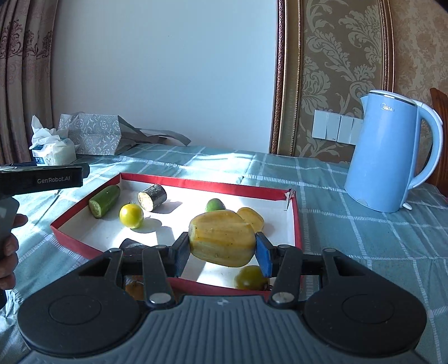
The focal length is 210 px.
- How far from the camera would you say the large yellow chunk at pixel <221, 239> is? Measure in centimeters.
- 12 cm
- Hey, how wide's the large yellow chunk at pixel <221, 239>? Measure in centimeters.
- 4 cm
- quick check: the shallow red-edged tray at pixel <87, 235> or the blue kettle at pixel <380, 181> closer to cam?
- The shallow red-edged tray
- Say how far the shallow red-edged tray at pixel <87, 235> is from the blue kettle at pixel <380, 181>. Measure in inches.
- 20 in
